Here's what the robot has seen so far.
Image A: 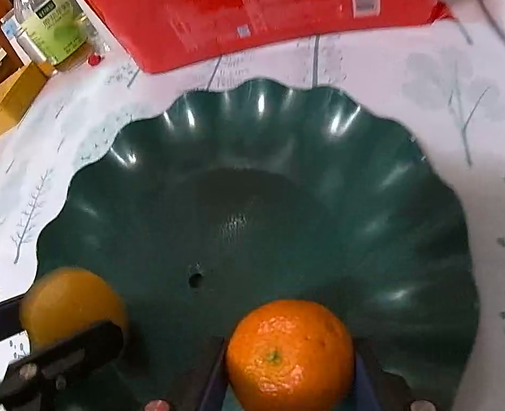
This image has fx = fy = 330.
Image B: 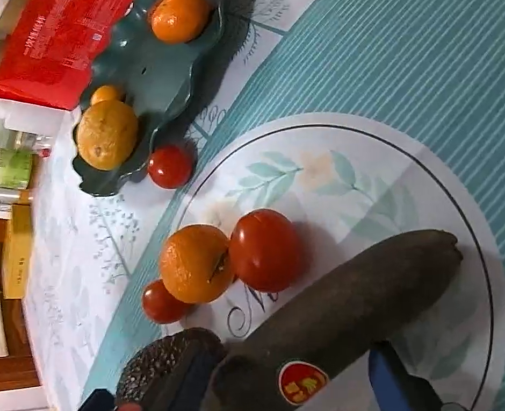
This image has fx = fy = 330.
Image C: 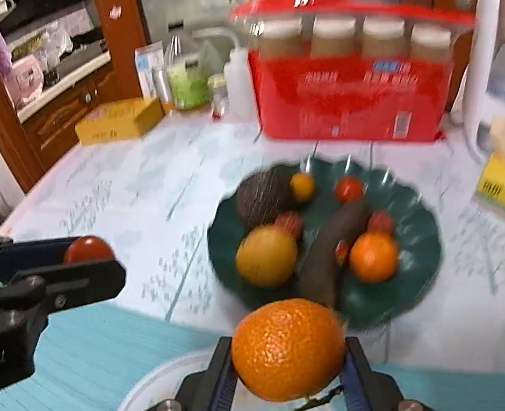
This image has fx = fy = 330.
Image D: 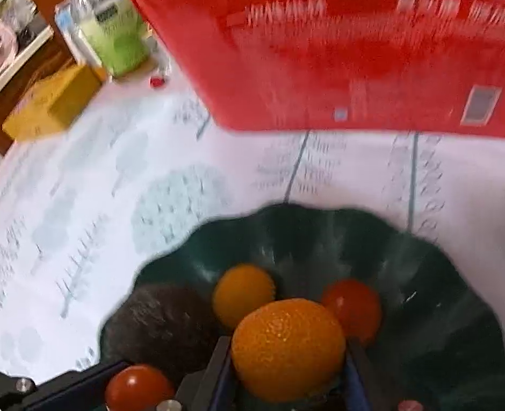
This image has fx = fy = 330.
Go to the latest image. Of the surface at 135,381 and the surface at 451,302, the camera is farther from the surface at 451,302.
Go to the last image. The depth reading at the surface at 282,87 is 211 mm.
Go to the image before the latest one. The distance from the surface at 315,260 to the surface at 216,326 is 110 mm.
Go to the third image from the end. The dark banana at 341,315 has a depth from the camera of 101 mm.
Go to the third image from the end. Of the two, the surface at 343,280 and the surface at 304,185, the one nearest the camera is the surface at 343,280.
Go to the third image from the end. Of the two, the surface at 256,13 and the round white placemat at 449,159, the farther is the surface at 256,13.
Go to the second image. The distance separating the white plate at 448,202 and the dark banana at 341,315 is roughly 60 mm.
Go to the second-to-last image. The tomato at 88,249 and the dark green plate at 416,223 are 307 mm apart.
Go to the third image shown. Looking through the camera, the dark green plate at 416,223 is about 317 mm away.
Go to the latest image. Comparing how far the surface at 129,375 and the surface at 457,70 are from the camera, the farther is the surface at 457,70.
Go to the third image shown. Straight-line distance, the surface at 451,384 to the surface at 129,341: 299 mm.
